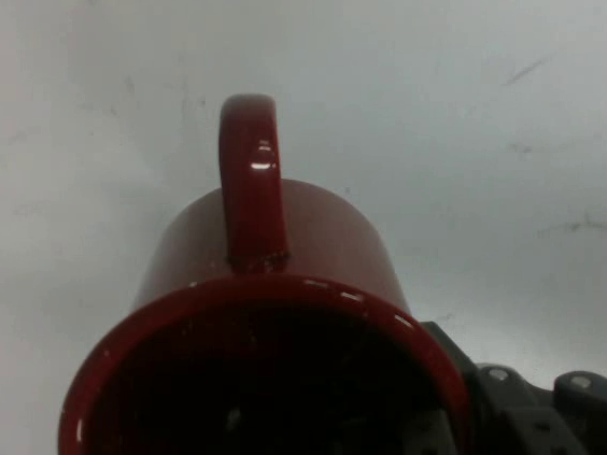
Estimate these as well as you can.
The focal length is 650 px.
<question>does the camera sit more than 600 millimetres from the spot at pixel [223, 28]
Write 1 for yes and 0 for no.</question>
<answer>0</answer>
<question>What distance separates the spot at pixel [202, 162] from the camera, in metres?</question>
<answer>0.317 metres</answer>
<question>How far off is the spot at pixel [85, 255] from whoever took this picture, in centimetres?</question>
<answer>33.3 centimetres</answer>
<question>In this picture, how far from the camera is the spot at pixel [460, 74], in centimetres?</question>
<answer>29.9 centimetres</answer>
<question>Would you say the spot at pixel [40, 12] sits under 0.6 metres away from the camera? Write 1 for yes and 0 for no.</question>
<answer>1</answer>
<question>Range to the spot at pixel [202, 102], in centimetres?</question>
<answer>30.8 centimetres</answer>
